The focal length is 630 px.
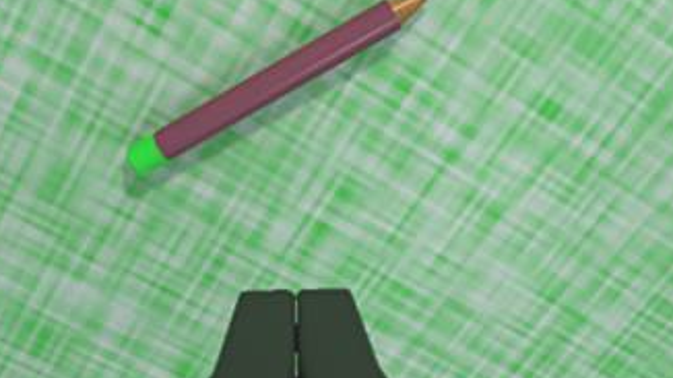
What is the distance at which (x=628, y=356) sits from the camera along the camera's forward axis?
0.28 m

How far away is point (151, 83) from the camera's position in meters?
0.22

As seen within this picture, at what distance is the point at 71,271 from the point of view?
24.5cm

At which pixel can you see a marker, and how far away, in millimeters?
(275, 81), 210 millimeters

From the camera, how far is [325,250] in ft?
0.82

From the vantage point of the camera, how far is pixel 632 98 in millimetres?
235

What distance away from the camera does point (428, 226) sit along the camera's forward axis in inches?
9.81

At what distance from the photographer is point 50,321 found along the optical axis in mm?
253

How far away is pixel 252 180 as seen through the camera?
23.6 cm
